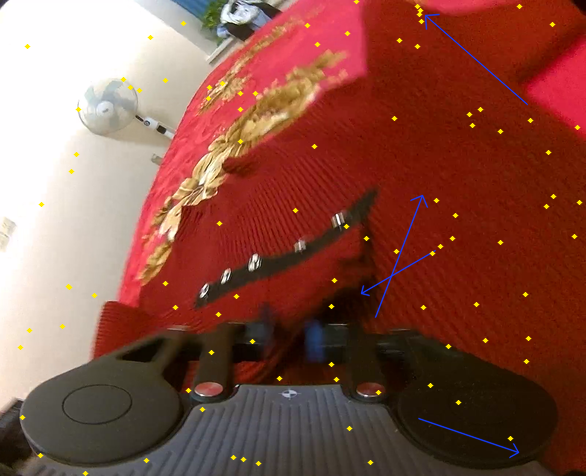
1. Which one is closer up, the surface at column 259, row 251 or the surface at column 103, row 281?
the surface at column 259, row 251
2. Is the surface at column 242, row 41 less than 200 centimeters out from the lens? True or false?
true
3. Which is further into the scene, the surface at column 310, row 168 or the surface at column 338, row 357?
the surface at column 310, row 168
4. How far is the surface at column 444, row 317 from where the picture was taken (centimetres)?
11.4 centimeters
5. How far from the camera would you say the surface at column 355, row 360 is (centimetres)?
7.0 centimeters
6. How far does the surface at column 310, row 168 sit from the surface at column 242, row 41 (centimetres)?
167.3 centimeters
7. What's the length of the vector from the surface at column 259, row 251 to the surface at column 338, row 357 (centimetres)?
14.3 centimeters
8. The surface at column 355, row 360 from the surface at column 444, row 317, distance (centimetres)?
7.2 centimeters
